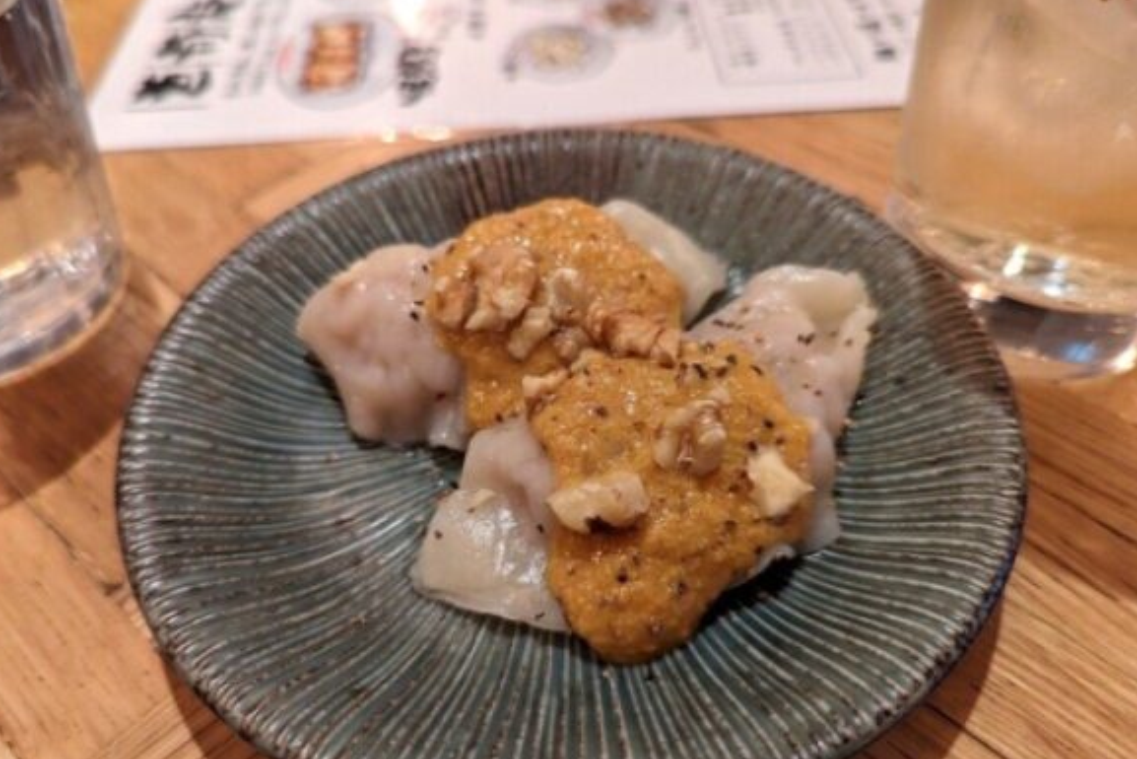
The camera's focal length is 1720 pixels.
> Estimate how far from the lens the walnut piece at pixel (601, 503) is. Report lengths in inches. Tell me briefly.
Depth: 10.6 inches.
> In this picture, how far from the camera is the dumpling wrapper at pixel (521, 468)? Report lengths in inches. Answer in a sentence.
The depth is 11.3 inches.
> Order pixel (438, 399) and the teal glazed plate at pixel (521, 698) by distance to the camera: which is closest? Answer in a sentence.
The teal glazed plate at pixel (521, 698) is the nearer one.
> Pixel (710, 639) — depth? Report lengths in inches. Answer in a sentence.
That's 10.8 inches.
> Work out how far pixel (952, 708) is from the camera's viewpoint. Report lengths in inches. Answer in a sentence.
It's 10.7 inches away.
